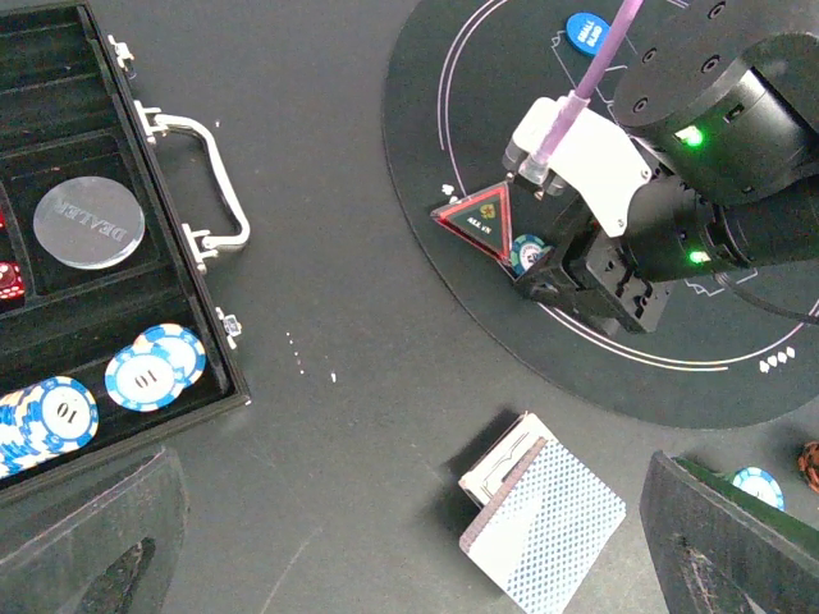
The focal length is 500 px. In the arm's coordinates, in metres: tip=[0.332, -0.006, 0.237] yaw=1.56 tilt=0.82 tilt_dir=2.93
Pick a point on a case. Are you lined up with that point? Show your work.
Case: pixel (51, 307)
Where the gripper would land if it went straight down: (339, 489)
Error right in the image ~ -0.170 m
Error up in the image ~ 0.094 m
Image right, in the arm's axes = (cos(yaw), sin(yaw)) = (cos(1.56), sin(1.56)) = (0.011, 1.000)
Image up, in the arm's axes = (-sin(yaw), cos(yaw)) = (-1.000, 0.011)
Move = error right * image right + error up * image up = -0.170 * (0.011, 1.000) + 0.094 * (-1.000, 0.011) = (-0.096, -0.169) m
New position = tip + move = (0.332, -0.006) + (-0.096, -0.169) = (0.236, -0.175) m
Length of the move = sqrt((-0.096)**2 + (-0.169)**2) = 0.194 m
Lined up (within 0.02 m)? 0.194 >= 0.02, so no
